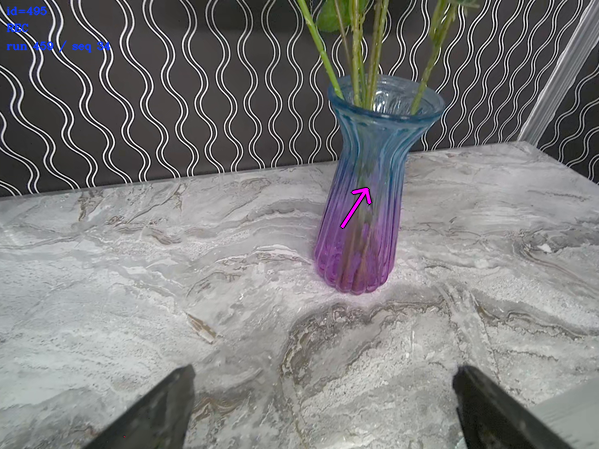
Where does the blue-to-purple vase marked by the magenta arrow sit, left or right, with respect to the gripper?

Right

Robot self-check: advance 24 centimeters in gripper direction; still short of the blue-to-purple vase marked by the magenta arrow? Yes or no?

No

